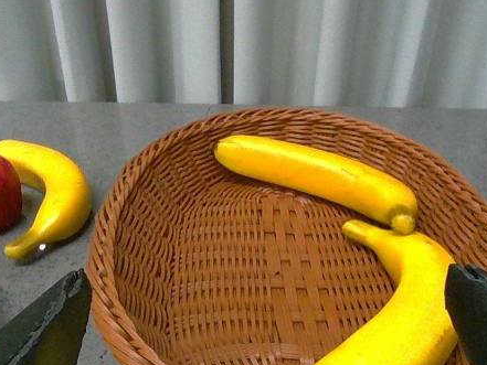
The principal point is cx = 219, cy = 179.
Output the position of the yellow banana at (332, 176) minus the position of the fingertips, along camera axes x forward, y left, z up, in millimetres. (261, -86, 25)
